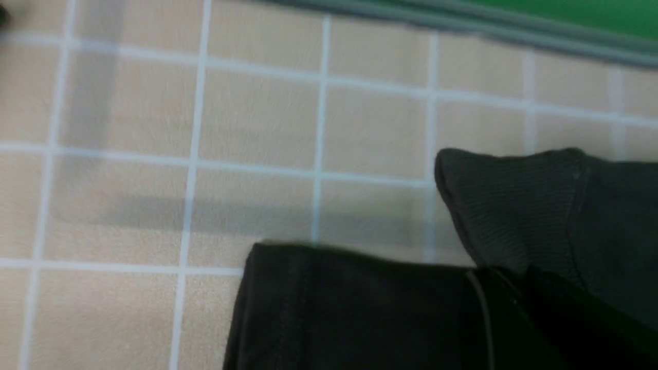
The estimated depth of the ribbed cuff near (514, 205) from the camera is 181 mm.
The estimated distance from the ribbed cuff near (514, 205) to the spot at (294, 217) is 85 mm.
The depth of the spot at (624, 38) is 210 mm.
The spot at (500, 250) lies at roughly 171 mm from the camera.
The range from the camera to the spot at (454, 35) is 199 mm.
The camera sees the spot at (2, 49) at a depth of 161 mm.
